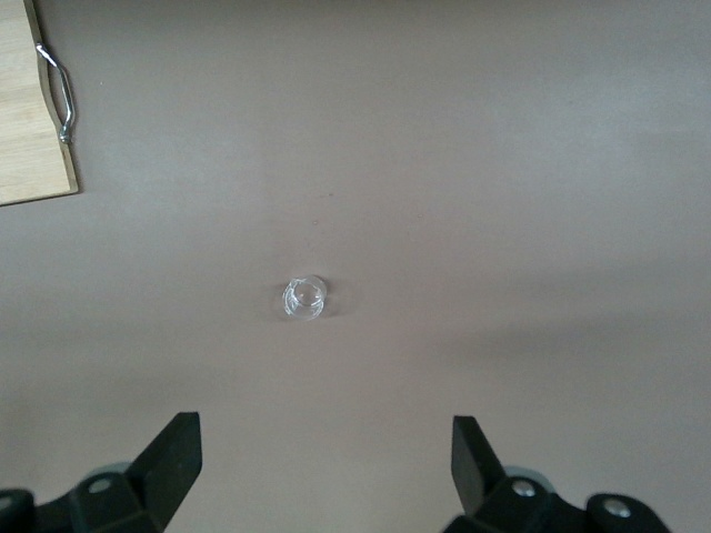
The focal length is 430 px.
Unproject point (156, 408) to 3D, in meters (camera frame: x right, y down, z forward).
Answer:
(-0.278, 0.192, 0.587)

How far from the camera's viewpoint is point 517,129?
0.526 m

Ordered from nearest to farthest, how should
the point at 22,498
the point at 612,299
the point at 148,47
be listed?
the point at 22,498
the point at 148,47
the point at 612,299

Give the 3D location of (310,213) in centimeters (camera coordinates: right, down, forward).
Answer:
(-6.0, -6.9, 54.5)

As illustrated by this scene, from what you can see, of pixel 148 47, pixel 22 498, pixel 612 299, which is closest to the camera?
pixel 22 498

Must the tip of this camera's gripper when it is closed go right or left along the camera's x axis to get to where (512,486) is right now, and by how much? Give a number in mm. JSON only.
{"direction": "right", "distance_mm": 49}

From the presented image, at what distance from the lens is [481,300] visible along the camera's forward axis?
558 mm

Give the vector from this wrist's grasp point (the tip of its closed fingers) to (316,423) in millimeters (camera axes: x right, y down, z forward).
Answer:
(-47, 153, 423)

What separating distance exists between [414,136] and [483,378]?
0.328m

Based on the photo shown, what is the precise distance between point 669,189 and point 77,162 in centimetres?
74.7

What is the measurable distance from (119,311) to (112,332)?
3.1cm

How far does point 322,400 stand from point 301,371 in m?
0.050

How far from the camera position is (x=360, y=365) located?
0.574 metres

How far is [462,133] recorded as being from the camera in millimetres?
528

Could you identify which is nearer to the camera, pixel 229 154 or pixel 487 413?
pixel 229 154

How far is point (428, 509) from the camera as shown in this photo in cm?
60.4

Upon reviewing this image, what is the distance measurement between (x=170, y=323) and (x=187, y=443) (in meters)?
0.472

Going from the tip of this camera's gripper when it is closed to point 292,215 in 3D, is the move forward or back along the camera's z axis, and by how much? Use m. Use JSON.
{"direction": "forward", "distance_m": 0.382}

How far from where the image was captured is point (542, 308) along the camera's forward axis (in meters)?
0.558

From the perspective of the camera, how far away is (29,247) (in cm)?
55.7

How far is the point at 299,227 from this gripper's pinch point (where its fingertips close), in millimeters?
405

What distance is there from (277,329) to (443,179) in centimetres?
28.9

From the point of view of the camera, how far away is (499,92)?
52.0 centimetres

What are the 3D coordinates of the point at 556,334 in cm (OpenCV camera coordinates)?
(26.0, 8.8, 56.3)

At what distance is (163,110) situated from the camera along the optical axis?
0.529m

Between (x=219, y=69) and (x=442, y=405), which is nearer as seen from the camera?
(x=219, y=69)

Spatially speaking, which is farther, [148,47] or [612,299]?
[612,299]
